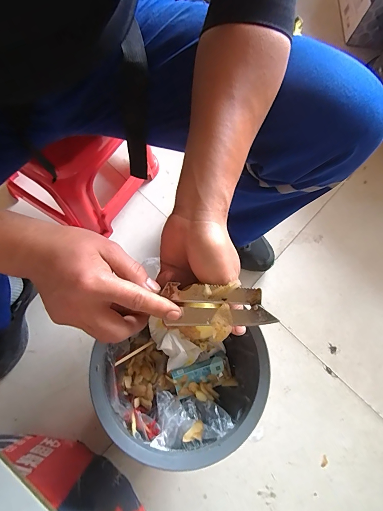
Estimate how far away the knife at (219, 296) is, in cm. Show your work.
Opposite edges: (164, 321), (278, 322)
Physical span across the line of sight ≈ 10.4 cm
Apparent span = √((278 − 164)² + (322 − 321)²) = 114 px
Focal length ≈ 300 px
Distance = focal length × physical span ÷ apparent span = 300 × 10.4 ÷ 114 = 27.4 cm
